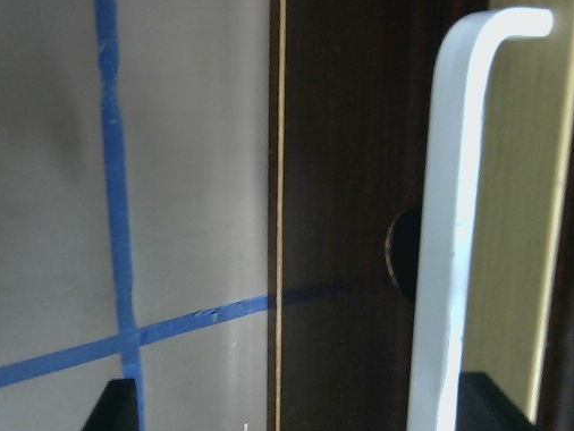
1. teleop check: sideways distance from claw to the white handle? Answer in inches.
1.8 inches right
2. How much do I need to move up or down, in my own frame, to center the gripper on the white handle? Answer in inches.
4.0 inches up
